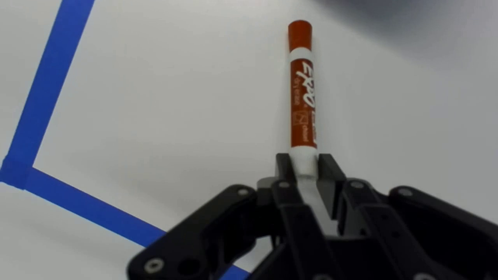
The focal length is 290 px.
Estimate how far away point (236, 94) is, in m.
0.23
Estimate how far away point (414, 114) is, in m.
0.23
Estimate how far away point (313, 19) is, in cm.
21.8
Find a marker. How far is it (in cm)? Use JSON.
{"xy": [303, 154], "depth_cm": 16.9}
